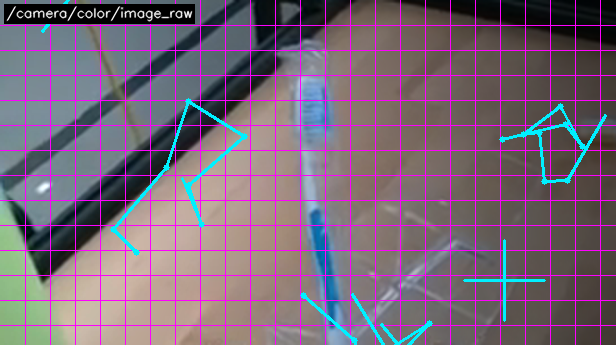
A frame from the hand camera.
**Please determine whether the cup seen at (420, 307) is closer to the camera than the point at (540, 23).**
yes

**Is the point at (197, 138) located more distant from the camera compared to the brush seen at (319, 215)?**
yes

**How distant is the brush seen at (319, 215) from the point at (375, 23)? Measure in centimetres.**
40.7 cm

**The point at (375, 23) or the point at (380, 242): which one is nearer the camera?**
the point at (380, 242)

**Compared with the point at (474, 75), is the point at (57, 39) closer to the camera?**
no

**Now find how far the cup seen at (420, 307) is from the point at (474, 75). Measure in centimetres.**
26.9 cm

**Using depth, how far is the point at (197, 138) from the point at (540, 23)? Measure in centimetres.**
33.7 cm

